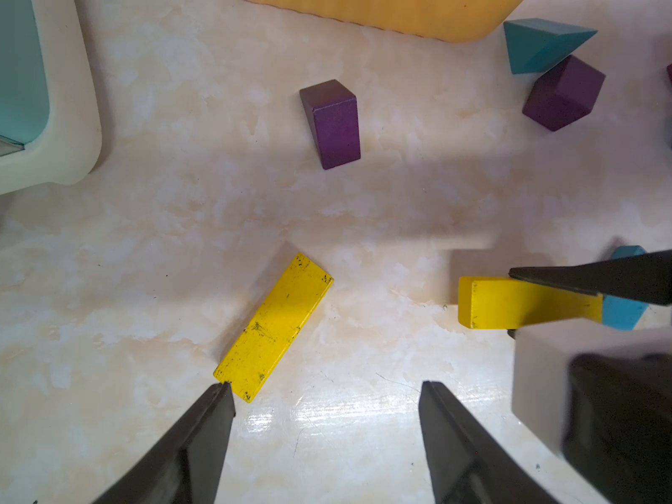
What lateral and vertical jog brings the TCP onto the line toward the upright purple wooden block near x=332, y=126? Reply in plain English.
Answer: 0.5 cm to the right and 6.8 cm up.
What lateral and vertical jog brings the TCP onto the line toward the orange-yellow plastic tub near x=396, y=15? Reply in plain English.
Answer: 5.0 cm to the right and 13.0 cm up.
How far does the arm still need to advance before the fingertips are even with the upright purple wooden block near x=332, y=126? Reply in plain English.
Answer: Around 13.2 cm to go.
How far forward must the end effector still travel before its fingertips draw even with the orange-yellow plastic tub near x=396, y=15? Reply in plain English.
Answer: 17.4 cm in the pointing direction.
